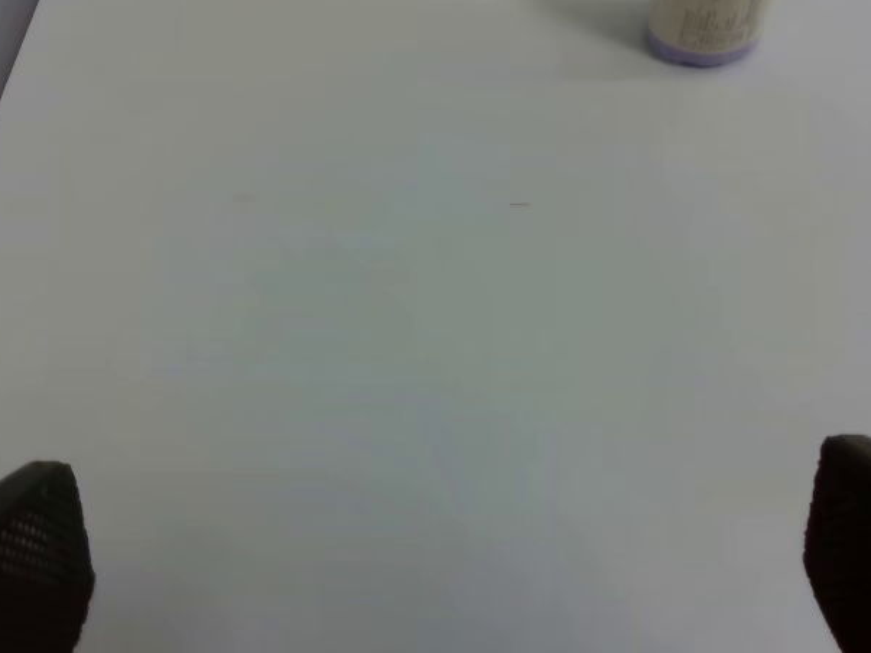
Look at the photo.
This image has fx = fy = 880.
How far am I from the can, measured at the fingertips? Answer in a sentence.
It's 40.4cm.
